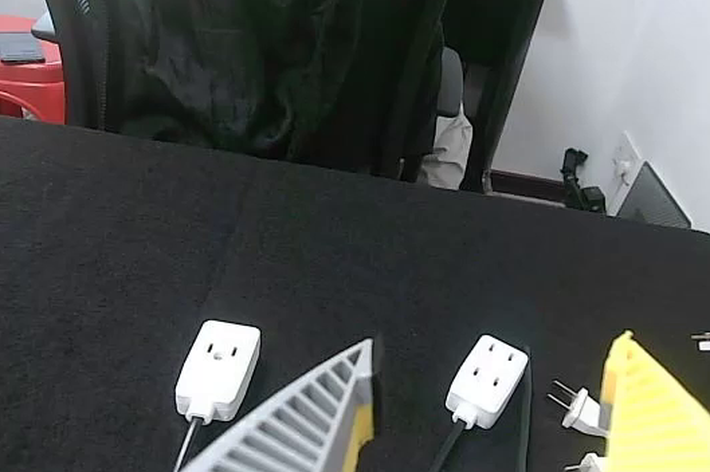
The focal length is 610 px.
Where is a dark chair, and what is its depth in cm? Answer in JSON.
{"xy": [254, 39], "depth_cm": 56.1}
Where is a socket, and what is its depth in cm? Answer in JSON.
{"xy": [487, 378], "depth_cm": 32.0}
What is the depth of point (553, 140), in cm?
153.7
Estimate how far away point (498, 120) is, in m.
1.48
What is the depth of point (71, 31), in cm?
54.2
